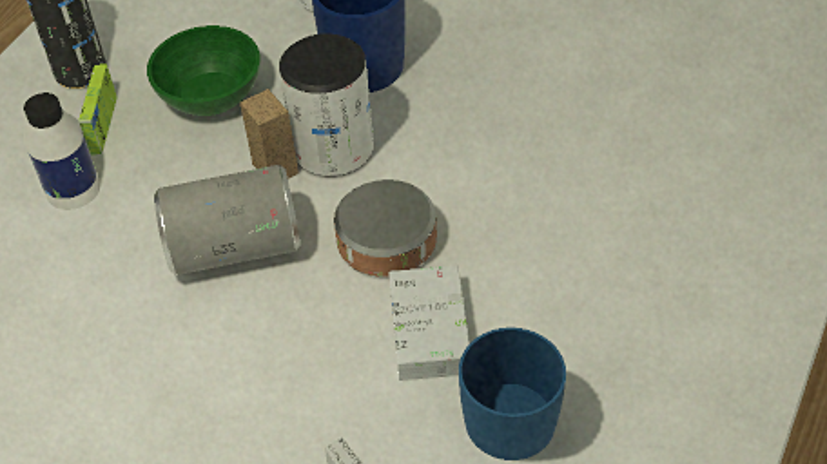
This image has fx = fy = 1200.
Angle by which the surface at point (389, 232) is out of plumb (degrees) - 90 degrees
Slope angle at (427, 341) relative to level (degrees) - 0 degrees
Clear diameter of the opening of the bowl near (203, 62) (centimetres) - 9.9 cm
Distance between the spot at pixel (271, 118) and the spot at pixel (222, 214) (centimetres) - 10.3 cm
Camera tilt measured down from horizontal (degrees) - 50 degrees
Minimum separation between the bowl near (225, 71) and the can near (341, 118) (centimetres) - 5.3 cm
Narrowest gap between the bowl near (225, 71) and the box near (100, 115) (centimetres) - 4.0 cm
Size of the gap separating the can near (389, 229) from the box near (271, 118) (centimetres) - 7.2 cm
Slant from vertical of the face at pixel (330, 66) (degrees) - 90 degrees
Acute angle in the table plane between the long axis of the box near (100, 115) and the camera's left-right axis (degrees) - 89 degrees
